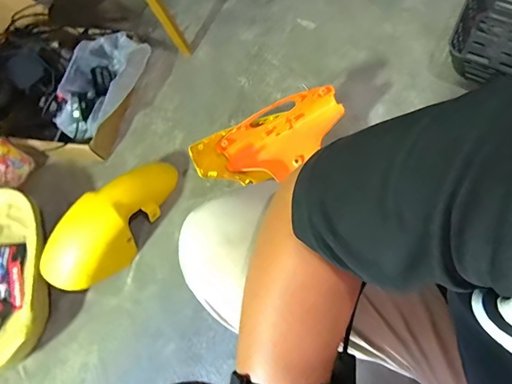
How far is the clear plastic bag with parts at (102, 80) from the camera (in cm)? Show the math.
Edges: (124, 31), (69, 138)
Physical size ≈ 29.8 cm
Apparent size = √((124 - 69)² + (138 - 31)²) = 120 px
Focal length ≈ 370 px
Distance = focal length · physical size / apparent size = 370 · 29.8 / 120 = 91.9 cm
